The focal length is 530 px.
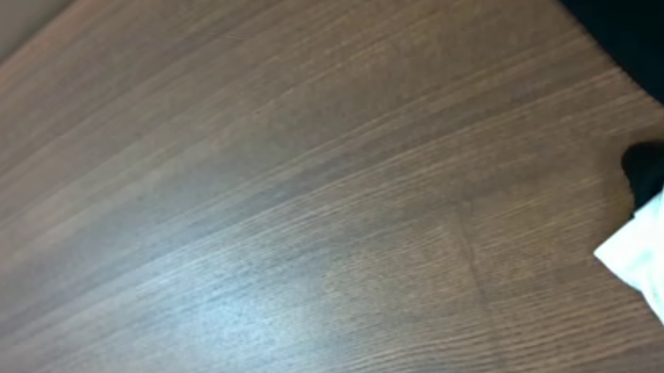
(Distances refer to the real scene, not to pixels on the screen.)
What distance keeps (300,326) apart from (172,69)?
0.213 metres

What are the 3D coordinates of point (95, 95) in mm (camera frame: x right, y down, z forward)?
(-192, -74, 439)

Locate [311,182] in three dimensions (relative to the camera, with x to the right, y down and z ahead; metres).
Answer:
(-0.013, -0.002, 0.350)

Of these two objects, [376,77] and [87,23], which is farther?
[87,23]

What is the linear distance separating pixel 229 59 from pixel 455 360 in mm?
253

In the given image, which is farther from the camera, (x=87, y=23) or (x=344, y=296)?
(x=87, y=23)

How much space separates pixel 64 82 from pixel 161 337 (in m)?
0.231

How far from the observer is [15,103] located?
481mm

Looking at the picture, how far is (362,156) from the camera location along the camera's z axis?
33.6 centimetres

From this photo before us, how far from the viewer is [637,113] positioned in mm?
272

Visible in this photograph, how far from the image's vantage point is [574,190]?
28.2cm

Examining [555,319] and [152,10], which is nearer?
[555,319]

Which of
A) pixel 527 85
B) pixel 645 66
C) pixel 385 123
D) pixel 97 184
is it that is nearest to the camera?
pixel 645 66

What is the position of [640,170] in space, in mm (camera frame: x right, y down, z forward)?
(152, -8, 259)

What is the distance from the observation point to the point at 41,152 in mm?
465

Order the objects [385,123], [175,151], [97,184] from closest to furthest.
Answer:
1. [385,123]
2. [175,151]
3. [97,184]

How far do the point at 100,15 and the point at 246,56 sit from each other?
0.150m

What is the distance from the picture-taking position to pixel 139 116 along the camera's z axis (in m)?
0.417

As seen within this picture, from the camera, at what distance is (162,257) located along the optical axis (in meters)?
0.402

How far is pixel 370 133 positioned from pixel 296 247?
0.090 meters

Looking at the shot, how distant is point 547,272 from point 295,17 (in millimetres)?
227

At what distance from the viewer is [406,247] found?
32.1 centimetres

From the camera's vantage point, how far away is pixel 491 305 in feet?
0.977
